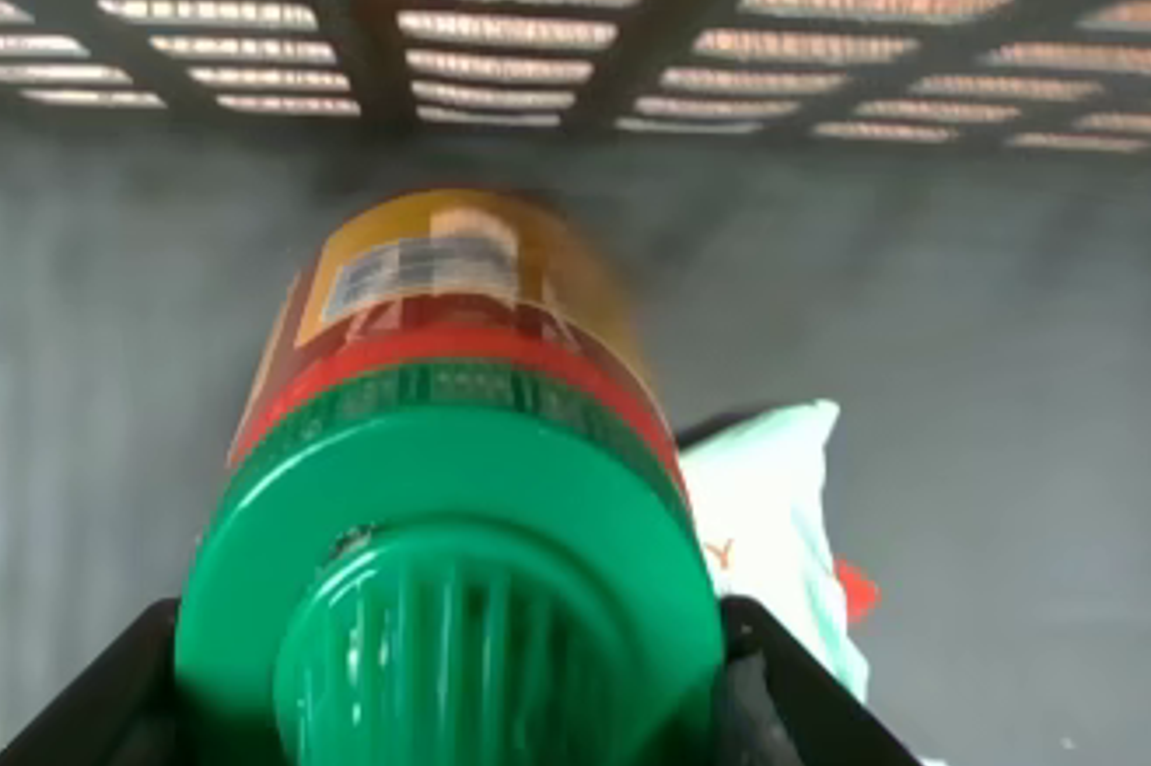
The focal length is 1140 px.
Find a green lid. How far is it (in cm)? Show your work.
Pixel: (449, 610)
Opposite edges: (180, 624), (715, 624)
Size in pixels = 715 − 180 = 535 px
Physical size ≈ 3.7 cm
Depth = focal length × physical size / size in pixels = 1140 × 3.7 / 535 = 7.9 cm
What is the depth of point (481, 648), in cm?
7.2
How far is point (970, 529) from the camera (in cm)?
23.7
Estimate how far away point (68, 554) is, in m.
0.241
